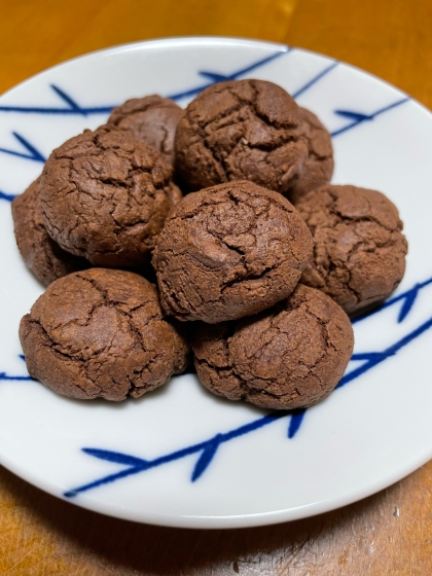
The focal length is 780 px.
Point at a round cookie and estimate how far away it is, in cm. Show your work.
Pixel: (102, 336)
Edge pixels: (20, 326), (186, 347)
Size in pixels = √((186 - 20)² + (347 - 326)²) = 167 px
Real size ≈ 4.7 cm
Distance = focal length × real size / size in pixels = 780 × 4.7 / 167 = 22.0 cm
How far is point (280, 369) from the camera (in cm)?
21.7
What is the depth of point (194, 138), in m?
0.238
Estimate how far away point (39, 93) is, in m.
0.279
